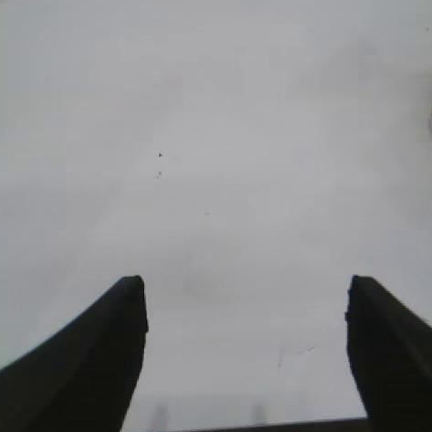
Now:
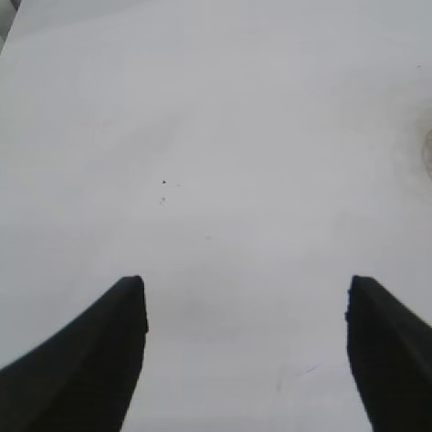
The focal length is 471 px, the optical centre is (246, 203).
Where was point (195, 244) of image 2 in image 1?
[193, 219]
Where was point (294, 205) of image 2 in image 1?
[295, 177]
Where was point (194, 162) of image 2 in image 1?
[190, 132]
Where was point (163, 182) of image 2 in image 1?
[160, 155]
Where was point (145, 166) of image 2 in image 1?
[140, 137]
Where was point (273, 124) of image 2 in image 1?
[273, 92]
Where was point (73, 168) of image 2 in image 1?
[65, 139]
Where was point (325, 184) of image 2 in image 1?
[327, 155]
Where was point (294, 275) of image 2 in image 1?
[294, 251]
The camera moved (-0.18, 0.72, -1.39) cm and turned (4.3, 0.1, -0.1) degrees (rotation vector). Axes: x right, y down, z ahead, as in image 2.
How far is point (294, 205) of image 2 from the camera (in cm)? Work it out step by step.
Same point in image 1: (295, 177)
Lens distortion: small
With the camera's turn undone = (295, 177) rotated by (-4.3, -0.1, 0.1) degrees = (294, 212)
Parallax in y = 212 − 205 = 7 px, too small to triangulate
Depth ≈ 41.0 cm
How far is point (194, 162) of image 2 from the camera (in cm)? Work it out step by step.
Same point in image 1: (190, 132)
Lens distortion: small
With the camera's turn undone = (190, 132) rotated by (-4.3, -0.1, 0.1) degrees = (190, 168)
Parallax in y = 168 − 162 = 6 px, too small to triangulate
Depth ≈ 43.9 cm
